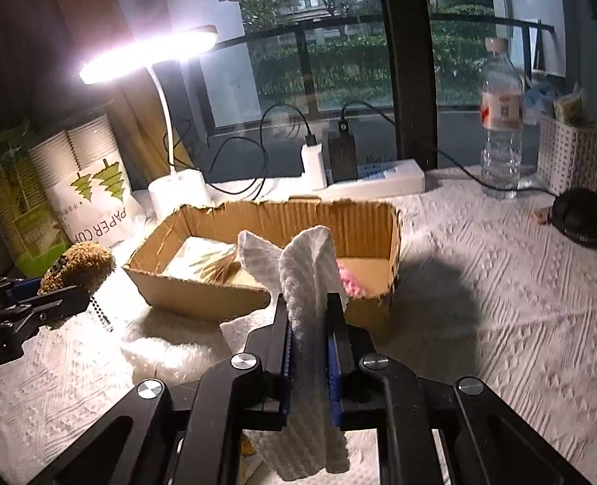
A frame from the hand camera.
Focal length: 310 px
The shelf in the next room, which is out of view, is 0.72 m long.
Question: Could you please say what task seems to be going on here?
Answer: Picking up a white cloth

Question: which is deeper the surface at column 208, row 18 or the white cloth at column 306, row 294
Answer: surface at column 208, row 18

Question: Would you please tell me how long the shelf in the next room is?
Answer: 0.72 m

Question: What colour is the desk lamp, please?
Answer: The desk lamp is white.

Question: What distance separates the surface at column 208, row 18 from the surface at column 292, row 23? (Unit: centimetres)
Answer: 16.8

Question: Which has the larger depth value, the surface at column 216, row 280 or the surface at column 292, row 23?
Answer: surface at column 292, row 23

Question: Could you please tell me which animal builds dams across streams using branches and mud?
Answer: Beavers build dams across streams using branches and mud.

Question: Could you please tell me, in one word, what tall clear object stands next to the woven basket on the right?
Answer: Bottle

